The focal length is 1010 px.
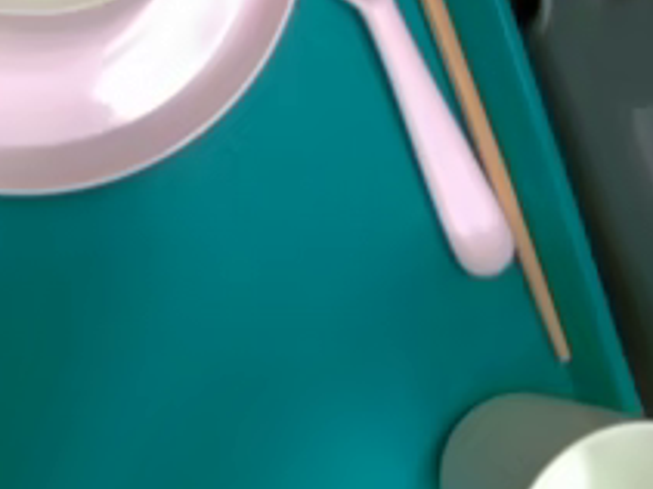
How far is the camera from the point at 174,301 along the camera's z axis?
348mm

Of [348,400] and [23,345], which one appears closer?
[23,345]

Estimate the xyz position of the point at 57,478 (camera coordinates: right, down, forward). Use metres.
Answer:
(-0.092, 0.079, 0.345)

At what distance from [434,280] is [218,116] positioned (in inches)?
3.91

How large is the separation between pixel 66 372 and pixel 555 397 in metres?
0.166

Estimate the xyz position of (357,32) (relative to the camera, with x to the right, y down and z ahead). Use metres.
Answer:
(0.010, -0.075, 0.353)

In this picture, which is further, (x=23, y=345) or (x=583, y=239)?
(x=583, y=239)

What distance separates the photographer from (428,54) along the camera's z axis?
0.359 metres

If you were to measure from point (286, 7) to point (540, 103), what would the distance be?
0.314ft

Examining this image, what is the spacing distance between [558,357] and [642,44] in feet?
0.404

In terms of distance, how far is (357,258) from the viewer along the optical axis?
0.360 metres

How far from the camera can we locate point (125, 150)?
0.327m

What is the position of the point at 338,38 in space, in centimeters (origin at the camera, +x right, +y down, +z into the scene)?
(0.4, -7.2, 35.2)

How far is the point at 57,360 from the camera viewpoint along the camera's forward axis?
1.121ft

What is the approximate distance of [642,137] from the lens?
32.2 centimetres

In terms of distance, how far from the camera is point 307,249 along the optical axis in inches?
14.01

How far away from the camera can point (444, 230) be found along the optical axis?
1.196ft

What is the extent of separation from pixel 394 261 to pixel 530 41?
90 mm

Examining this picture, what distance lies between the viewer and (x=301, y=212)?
1.163 ft
